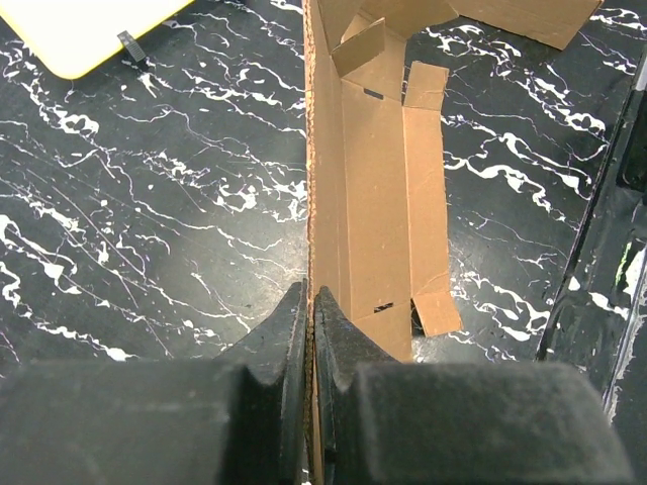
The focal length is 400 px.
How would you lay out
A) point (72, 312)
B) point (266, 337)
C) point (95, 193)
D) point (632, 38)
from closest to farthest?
point (266, 337) < point (72, 312) < point (95, 193) < point (632, 38)

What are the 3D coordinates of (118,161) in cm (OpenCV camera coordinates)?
(-20.6, -8.8, 41.1)

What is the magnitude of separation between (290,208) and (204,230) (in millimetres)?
88

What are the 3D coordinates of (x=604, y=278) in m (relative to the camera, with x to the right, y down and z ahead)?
(0.290, 0.033, 0.394)

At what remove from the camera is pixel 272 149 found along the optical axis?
0.419 m

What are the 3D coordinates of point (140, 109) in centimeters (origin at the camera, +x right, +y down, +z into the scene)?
(-19.1, -14.7, 42.8)

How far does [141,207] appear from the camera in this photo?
0.399 meters

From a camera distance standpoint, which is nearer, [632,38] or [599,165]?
[599,165]

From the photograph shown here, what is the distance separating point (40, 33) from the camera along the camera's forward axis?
387 mm

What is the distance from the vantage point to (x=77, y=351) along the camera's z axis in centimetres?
36.1

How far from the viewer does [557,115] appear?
439 mm

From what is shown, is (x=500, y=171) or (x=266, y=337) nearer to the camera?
(x=266, y=337)

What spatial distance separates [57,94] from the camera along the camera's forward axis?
430mm

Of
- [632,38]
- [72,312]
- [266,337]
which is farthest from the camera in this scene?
[632,38]

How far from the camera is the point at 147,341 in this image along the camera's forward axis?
36.5cm

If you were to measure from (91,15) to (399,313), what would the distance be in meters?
0.427

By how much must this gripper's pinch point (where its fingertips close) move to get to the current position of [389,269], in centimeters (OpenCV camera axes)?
(6.7, 0.2, 20.2)

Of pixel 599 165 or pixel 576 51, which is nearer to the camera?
pixel 599 165

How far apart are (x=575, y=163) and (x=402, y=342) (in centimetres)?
27.7

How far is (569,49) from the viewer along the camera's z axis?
0.464m

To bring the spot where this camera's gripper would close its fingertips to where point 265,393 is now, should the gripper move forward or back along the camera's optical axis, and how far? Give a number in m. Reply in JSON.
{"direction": "back", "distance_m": 0.106}

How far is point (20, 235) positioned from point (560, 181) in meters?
0.557

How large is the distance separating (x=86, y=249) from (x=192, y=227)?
10.5 cm

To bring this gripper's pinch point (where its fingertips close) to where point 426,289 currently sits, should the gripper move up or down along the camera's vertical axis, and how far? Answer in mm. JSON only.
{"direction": "down", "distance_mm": 23}

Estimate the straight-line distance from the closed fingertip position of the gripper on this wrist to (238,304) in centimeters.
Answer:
24.1

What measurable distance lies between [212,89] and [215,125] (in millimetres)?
46

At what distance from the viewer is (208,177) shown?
0.409m
